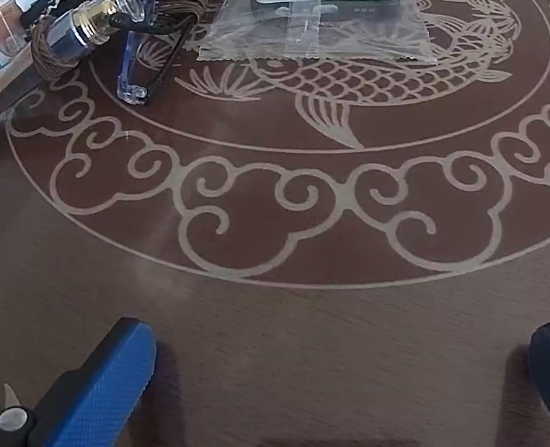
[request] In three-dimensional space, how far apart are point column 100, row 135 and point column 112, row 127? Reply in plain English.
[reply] From point column 100, row 135 to point column 112, row 127 it is 0.6 cm.
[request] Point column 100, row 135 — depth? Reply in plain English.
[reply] The estimated depth of point column 100, row 135 from the camera is 17.1 cm.
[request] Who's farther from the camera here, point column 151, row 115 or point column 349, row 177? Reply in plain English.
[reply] Between point column 349, row 177 and point column 151, row 115, the one that lies farther from the camera is point column 151, row 115.
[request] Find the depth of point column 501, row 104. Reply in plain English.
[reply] Relative to the camera, point column 501, row 104 sits at a depth of 15.7 cm.
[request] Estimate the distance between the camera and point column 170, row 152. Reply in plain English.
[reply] The scene depth at point column 170, row 152 is 16.0 cm.
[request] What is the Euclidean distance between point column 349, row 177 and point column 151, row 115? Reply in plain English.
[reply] Point column 349, row 177 and point column 151, row 115 are 8.6 cm apart.
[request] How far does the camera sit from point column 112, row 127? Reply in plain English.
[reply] The camera sees point column 112, row 127 at a depth of 17.2 cm.
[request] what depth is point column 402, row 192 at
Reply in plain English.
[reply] Along the camera's viewing axis, point column 402, row 192 is 13.9 cm out.
